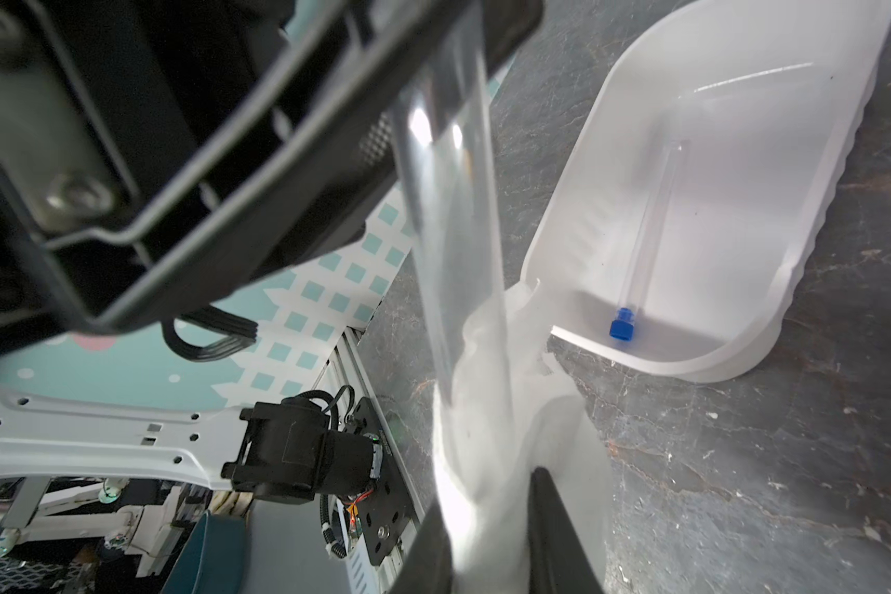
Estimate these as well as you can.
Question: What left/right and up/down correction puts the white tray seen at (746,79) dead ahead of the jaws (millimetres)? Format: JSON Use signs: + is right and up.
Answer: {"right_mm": 194, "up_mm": 111}

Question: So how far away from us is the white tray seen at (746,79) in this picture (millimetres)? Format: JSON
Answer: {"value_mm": 267}

